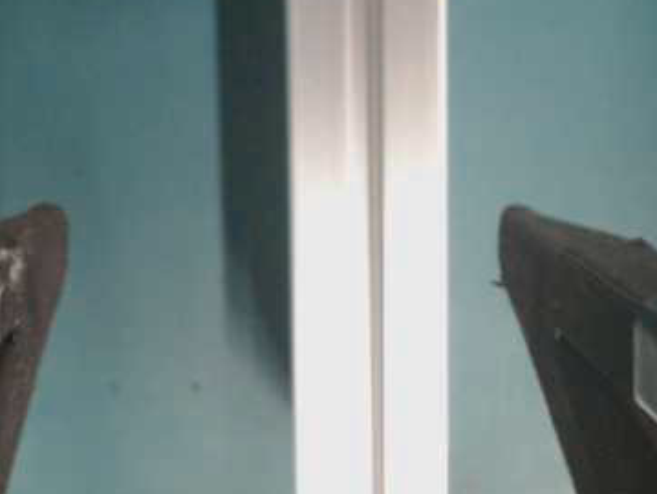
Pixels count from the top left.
Range to the point at (227, 176)? I need it in inches.
10.9 inches.
Find the distance between the point at (449, 412) and the camera. I need it in inches.
11.3 inches.
What is the distance between the camera and the point at (140, 128)? I need it in inches.
10.9 inches.
How much farther away does the point at (449, 361) sit than the point at (429, 53)? I need it in inches.
1.6 inches.
Roughly how far is the point at (140, 128) from the point at (449, 361) in the actual scene? I need it in inches.
3.7 inches.
